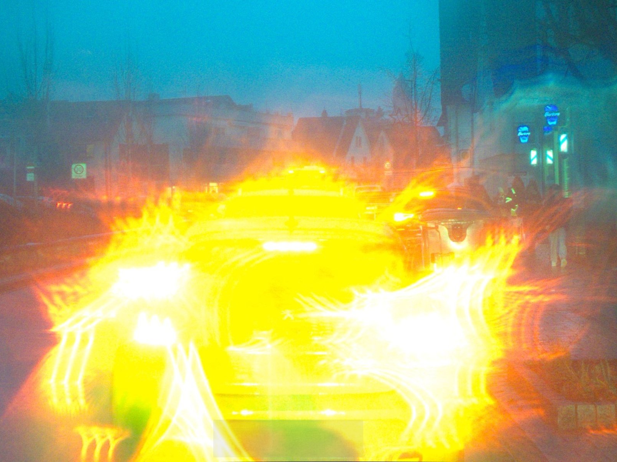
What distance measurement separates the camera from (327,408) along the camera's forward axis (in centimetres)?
593

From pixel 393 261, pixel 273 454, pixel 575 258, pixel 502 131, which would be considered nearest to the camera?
pixel 273 454

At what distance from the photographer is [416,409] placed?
19.6ft

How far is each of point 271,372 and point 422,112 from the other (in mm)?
31527

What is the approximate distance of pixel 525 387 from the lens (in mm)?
10523

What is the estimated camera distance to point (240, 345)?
5.97m

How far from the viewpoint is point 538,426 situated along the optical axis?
9012mm

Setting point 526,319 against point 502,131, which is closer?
point 526,319

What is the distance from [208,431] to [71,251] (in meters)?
23.3

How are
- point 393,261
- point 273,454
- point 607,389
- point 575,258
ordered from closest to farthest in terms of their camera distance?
point 273,454 → point 393,261 → point 607,389 → point 575,258

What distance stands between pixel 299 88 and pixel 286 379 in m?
1.31

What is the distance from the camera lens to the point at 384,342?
235 inches

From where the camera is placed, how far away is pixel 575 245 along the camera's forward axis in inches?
1029

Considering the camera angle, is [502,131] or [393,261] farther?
[502,131]

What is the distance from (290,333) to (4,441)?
3.18 metres

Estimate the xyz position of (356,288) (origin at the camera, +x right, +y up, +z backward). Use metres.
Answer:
(0.22, -0.26, -5.98)

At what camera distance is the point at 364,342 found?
5919 millimetres

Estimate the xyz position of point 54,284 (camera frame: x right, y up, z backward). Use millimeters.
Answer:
(-4449, -935, -23213)

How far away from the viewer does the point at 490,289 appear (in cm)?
1692

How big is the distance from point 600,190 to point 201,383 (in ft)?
77.9

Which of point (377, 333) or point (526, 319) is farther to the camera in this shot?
point (526, 319)

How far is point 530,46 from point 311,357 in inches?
167

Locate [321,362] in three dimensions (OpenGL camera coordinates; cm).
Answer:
(6, -59, -592)
